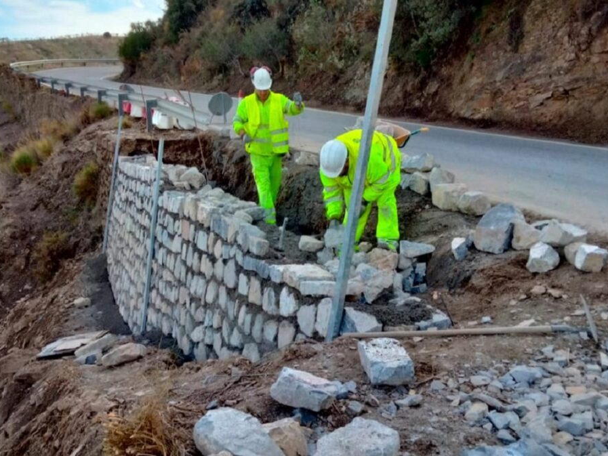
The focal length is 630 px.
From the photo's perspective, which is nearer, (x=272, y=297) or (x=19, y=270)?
(x=272, y=297)

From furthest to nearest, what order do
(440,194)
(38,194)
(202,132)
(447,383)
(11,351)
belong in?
(38,194), (202,132), (11,351), (440,194), (447,383)

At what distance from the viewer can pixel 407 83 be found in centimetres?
1757

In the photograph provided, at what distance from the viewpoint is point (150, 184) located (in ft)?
29.1

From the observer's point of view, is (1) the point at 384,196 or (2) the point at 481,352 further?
(1) the point at 384,196

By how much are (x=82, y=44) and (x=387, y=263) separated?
73.3 meters

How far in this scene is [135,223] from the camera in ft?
31.5

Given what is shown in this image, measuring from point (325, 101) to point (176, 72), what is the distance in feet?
52.7

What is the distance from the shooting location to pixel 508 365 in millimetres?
3716

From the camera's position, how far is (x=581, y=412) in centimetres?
318

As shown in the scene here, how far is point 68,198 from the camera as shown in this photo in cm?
1381

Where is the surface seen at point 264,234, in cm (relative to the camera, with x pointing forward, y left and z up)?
(607, 38, -6)

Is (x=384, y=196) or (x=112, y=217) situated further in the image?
(x=112, y=217)

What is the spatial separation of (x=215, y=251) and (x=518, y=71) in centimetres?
1030

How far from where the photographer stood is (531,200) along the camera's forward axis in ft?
23.5

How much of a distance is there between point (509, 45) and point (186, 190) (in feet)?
31.7

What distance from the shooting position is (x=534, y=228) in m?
5.19

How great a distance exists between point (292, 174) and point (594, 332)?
5472mm

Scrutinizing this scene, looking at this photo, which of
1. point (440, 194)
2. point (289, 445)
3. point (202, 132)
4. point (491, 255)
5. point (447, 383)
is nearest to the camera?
point (289, 445)

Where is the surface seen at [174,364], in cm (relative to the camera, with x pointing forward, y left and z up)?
(648, 133, -140)

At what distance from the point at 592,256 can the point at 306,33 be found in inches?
777

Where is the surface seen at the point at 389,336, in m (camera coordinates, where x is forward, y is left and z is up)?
(4.19, -0.57, -0.72)

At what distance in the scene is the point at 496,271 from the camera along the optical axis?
5002mm
